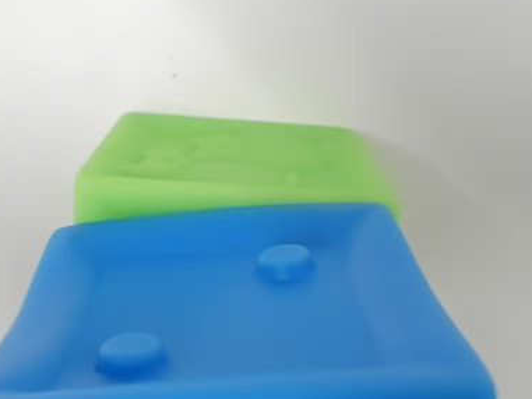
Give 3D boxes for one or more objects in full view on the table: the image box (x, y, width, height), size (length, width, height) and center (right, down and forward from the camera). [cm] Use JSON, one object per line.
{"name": "green plastic block", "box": [75, 113, 323, 110], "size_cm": [5.2, 0.9, 5.1], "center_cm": [-0.5, -0.8, 13.7]}

